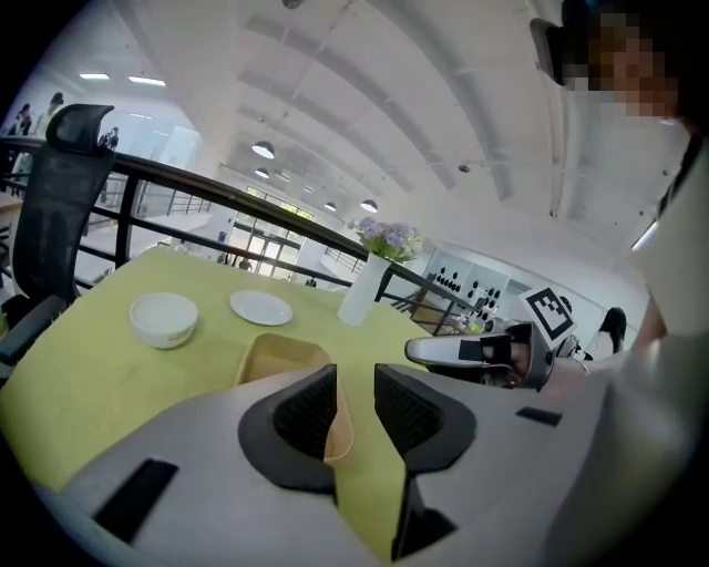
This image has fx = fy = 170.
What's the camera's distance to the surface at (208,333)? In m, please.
Close to 0.220 m.

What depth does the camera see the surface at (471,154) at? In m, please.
Looks like 2.385 m.

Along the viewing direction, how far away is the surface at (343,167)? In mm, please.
Estimated at 4691 mm.

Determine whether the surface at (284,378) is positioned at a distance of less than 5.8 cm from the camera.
no

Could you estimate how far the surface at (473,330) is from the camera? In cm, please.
About 186.5 cm from the camera.

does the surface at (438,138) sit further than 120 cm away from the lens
yes

